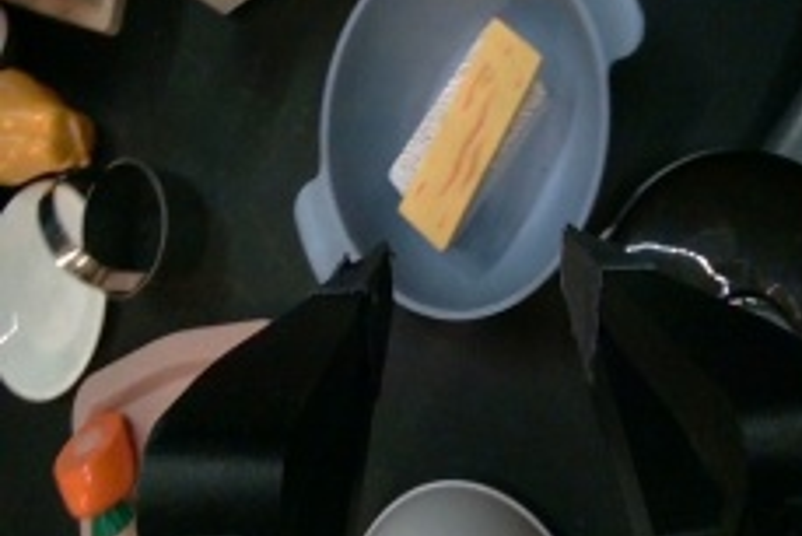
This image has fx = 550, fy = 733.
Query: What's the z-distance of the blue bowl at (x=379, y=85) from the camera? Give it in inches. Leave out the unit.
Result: 10.2
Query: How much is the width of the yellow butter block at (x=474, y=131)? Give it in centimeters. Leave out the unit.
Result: 2.6
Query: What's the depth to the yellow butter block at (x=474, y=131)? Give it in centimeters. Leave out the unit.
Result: 23.5
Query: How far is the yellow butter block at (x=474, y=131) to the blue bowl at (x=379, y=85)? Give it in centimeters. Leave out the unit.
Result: 5.3
